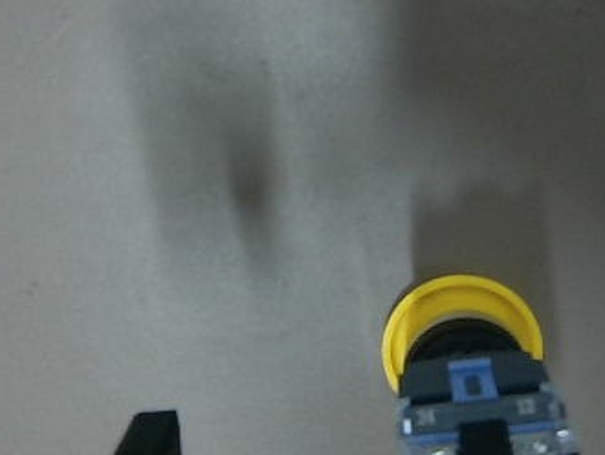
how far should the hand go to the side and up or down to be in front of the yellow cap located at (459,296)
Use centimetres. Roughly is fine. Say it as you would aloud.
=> one centimetre to the right, one centimetre up
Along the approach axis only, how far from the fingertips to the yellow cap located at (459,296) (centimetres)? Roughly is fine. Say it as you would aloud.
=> five centimetres
